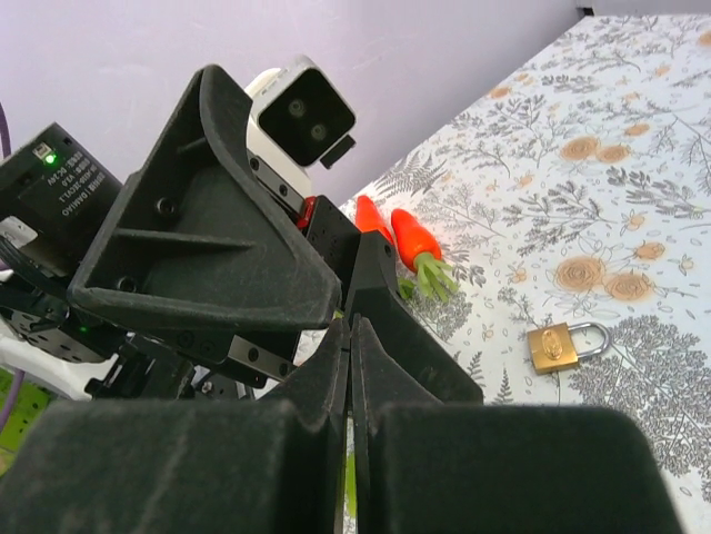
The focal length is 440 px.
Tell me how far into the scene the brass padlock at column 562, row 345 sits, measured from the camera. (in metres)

0.331

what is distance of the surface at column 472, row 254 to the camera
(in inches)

18.2

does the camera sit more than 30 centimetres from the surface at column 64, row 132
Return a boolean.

False

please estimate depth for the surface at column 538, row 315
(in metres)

0.372

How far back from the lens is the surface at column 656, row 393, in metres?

0.285

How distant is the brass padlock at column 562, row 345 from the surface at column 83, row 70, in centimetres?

61.8

